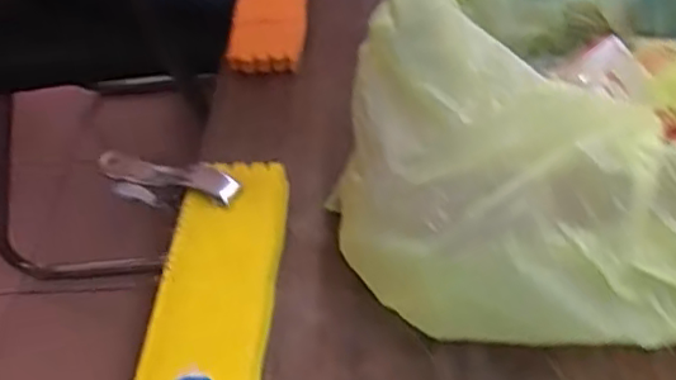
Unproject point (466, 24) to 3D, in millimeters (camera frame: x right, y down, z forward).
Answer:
(58, -75, 323)

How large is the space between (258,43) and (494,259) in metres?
0.306

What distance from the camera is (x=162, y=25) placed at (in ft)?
3.153

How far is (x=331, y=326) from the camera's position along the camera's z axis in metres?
0.384

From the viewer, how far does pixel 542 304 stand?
1.031 feet

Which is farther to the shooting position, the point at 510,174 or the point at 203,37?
the point at 203,37

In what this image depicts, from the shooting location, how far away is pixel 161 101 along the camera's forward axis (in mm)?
1642

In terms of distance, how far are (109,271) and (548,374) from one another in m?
1.084

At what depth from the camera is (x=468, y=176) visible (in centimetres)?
30.8

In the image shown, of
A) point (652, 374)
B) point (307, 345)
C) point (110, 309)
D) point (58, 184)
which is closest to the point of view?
point (652, 374)

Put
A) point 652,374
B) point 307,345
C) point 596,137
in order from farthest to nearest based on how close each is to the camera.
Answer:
point 307,345, point 652,374, point 596,137

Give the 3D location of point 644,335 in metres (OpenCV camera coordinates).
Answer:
(0.135, 0.064, 0.312)

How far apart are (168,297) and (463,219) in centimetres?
17.1

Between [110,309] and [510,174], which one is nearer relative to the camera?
[510,174]

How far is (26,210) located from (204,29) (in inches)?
28.61

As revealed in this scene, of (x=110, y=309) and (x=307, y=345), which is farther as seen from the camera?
(x=110, y=309)

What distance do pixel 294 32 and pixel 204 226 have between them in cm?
20.2

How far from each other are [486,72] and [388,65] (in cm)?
5.9

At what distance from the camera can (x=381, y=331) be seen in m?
0.374

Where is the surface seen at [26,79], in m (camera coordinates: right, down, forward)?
(-0.414, -0.149, 0.998)

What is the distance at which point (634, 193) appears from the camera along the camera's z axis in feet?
0.942

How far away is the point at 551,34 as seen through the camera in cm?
37.9

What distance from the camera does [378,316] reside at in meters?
0.378
